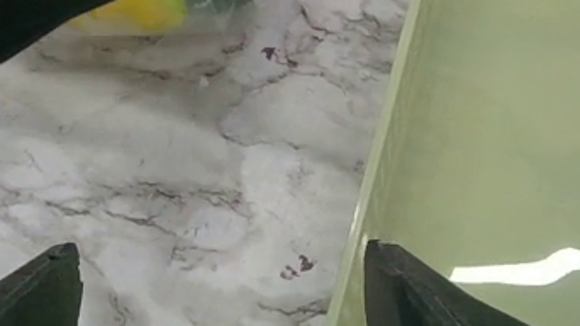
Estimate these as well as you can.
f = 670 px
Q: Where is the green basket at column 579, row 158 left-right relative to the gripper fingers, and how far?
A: 7.7 inches right
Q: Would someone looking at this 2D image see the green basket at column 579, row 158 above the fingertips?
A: yes
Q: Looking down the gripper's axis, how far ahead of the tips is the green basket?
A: 6.7 inches
